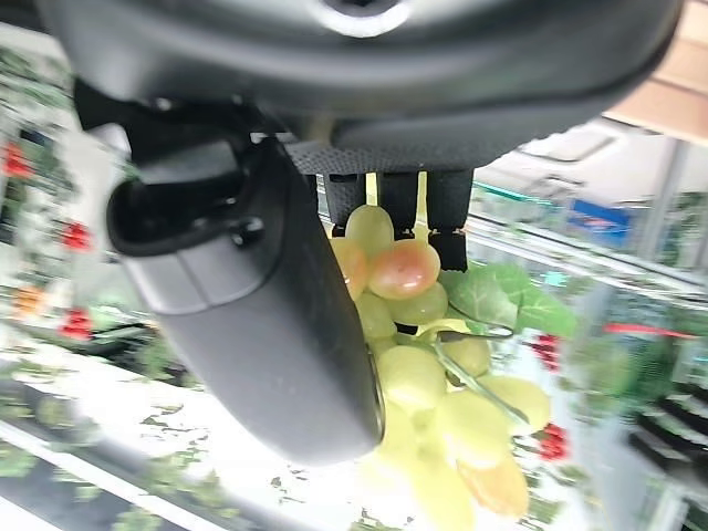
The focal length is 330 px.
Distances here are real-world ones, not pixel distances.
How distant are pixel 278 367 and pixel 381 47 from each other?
54 mm

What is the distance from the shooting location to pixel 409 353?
0.123m

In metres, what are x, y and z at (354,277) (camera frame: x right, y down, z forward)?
(0.001, 0.001, 0.125)

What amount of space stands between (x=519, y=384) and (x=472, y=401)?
0.080 ft

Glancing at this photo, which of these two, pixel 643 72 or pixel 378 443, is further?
pixel 378 443

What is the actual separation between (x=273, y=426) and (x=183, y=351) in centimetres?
2.7

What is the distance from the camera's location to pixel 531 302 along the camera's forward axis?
0.145m

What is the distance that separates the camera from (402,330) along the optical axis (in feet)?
0.426

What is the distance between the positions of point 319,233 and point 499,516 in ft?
0.388

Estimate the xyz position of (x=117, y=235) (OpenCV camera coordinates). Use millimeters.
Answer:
(-35, -6, 49)

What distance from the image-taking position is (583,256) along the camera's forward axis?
764mm

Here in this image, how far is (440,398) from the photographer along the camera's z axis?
12.1cm

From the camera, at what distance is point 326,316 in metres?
0.064

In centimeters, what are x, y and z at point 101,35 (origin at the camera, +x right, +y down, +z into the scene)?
(-3.2, -3.1, 4.2)

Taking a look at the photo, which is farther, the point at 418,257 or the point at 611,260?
the point at 611,260

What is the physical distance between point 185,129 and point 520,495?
0.147 metres

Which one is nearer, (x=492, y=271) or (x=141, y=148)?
(x=141, y=148)

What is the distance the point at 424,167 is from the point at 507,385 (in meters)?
0.093

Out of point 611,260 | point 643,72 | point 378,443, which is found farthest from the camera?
point 611,260

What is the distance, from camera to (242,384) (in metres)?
0.065

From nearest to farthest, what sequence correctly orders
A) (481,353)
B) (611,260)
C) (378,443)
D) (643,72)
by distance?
(643,72)
(378,443)
(481,353)
(611,260)

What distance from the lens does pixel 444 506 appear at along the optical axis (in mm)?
118

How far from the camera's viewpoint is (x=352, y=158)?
0.086 metres
